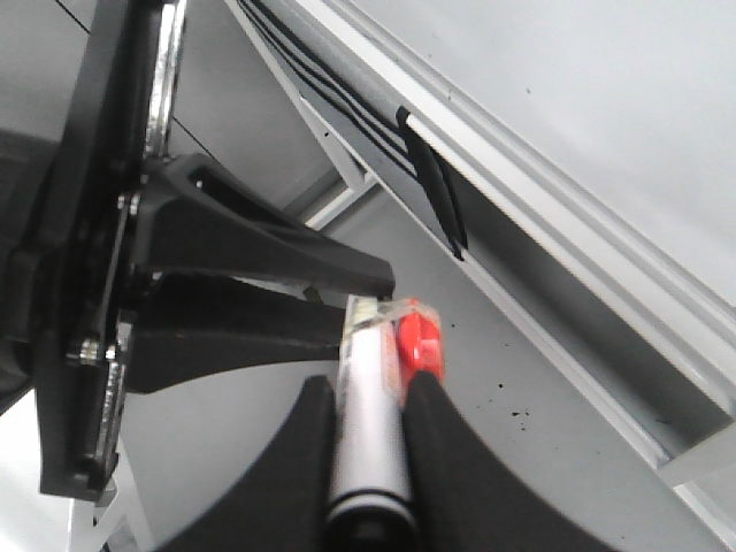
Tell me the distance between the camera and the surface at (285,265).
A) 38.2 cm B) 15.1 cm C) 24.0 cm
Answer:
B) 15.1 cm
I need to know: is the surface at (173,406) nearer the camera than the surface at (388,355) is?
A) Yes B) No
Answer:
B) No
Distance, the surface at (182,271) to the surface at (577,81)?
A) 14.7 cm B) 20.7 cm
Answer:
A) 14.7 cm
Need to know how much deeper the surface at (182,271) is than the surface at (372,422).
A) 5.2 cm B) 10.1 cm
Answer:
A) 5.2 cm
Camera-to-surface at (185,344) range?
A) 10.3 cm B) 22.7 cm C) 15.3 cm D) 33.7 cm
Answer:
C) 15.3 cm
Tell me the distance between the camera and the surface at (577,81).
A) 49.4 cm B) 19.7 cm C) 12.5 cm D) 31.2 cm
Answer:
B) 19.7 cm
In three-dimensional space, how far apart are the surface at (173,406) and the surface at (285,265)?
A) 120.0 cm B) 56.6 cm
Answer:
A) 120.0 cm
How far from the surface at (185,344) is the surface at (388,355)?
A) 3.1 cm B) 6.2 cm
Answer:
B) 6.2 cm
